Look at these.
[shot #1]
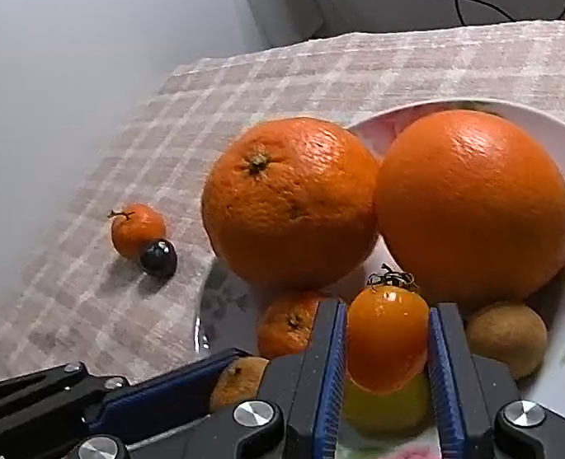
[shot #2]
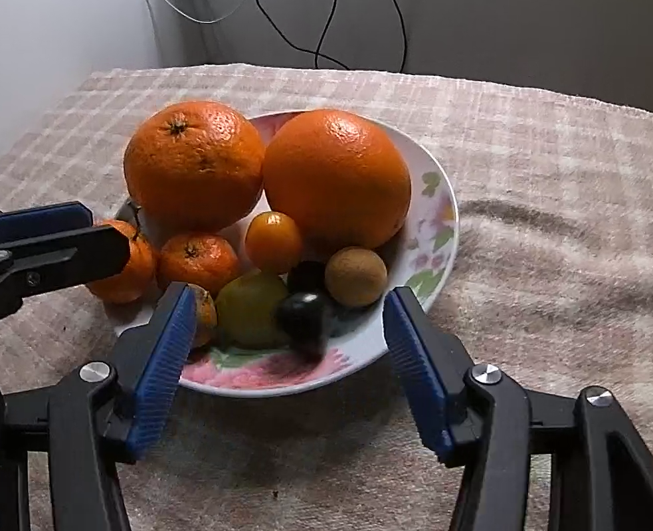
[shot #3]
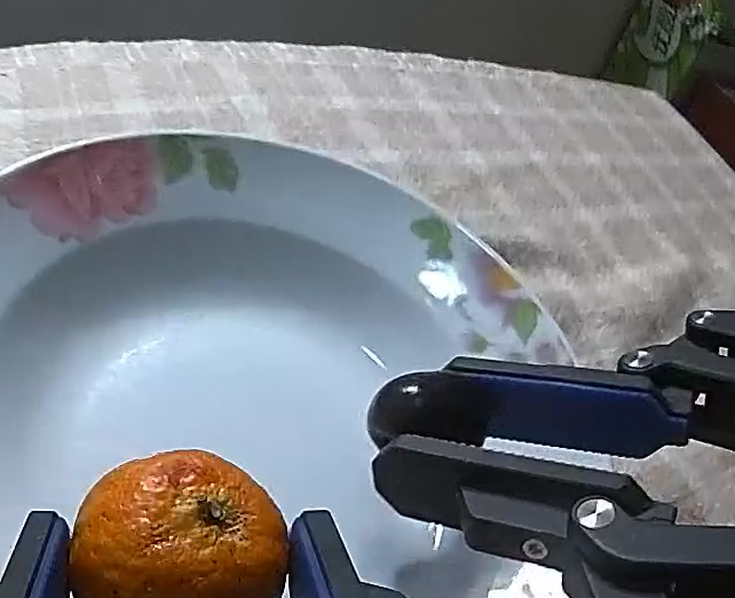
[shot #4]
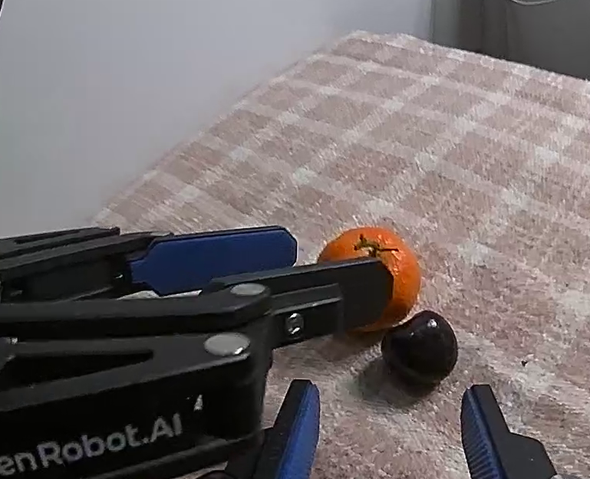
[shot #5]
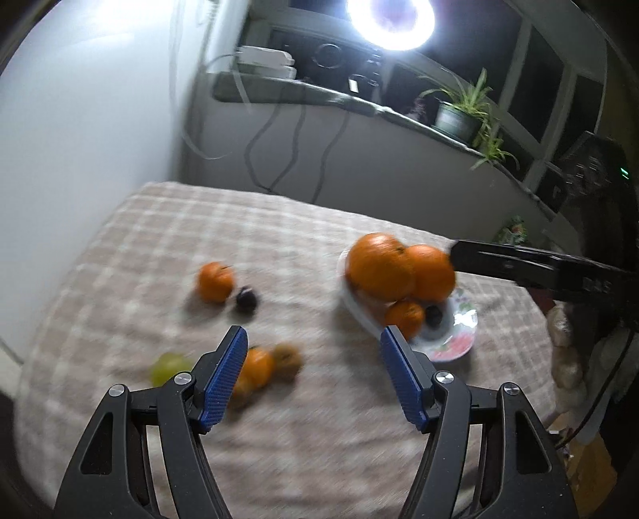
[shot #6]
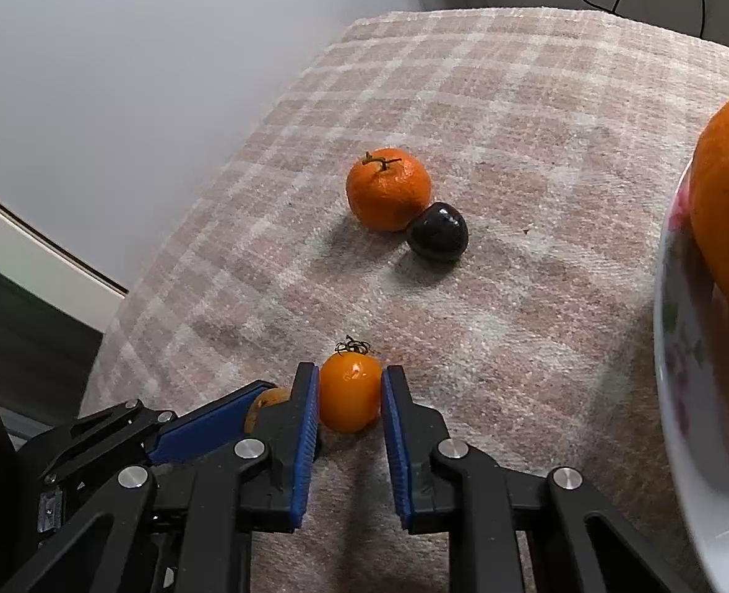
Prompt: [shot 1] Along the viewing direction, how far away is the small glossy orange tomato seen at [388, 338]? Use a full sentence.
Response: The small glossy orange tomato seen at [388, 338] sits about 12.1 cm away.

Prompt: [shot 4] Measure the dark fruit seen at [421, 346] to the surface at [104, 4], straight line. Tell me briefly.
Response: Close to 26.3 cm.

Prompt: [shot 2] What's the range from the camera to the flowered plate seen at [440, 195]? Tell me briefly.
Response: I'd estimate 18.6 cm.

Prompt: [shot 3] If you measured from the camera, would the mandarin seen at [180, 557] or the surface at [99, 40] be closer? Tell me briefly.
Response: The mandarin seen at [180, 557] is closer to the camera.

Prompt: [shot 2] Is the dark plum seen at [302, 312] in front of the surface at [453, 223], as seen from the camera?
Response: Yes.

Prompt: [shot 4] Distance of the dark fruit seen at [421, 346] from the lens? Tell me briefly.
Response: It's 14.3 cm away.

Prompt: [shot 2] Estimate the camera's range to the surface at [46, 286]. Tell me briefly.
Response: Estimated at 10.8 cm.

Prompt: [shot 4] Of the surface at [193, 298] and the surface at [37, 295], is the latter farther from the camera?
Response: Yes.

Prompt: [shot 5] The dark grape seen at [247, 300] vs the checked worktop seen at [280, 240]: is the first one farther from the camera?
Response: No.

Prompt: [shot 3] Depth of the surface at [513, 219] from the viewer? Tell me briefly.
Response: About 28.9 cm from the camera.

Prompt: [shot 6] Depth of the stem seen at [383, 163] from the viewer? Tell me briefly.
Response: 15.3 cm or so.

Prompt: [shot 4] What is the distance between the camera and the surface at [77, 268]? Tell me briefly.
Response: Roughly 13.2 cm.

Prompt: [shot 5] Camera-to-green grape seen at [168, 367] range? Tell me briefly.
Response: About 12.9 cm.

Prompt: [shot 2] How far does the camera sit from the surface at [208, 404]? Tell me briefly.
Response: About 16.7 cm from the camera.

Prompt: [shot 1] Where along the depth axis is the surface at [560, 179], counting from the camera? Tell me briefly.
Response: It's 14.2 cm away.

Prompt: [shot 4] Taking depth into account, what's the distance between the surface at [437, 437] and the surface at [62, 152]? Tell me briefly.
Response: Estimated: 26.3 cm.

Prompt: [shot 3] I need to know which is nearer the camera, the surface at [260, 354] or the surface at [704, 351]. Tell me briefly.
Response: The surface at [704, 351] sits closer.

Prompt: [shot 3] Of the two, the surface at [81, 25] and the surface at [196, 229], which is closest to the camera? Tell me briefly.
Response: Should be the surface at [196, 229].

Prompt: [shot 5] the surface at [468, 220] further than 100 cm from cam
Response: No.

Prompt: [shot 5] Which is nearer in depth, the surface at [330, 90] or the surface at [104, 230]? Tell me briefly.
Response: The surface at [104, 230].

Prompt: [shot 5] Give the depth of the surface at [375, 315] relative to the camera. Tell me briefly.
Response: Around 23.1 cm.

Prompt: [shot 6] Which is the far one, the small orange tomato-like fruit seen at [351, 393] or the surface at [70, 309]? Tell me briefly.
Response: The surface at [70, 309] is further away.

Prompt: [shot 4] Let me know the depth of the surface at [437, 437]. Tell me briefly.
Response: The surface at [437, 437] sits about 13.3 cm away.

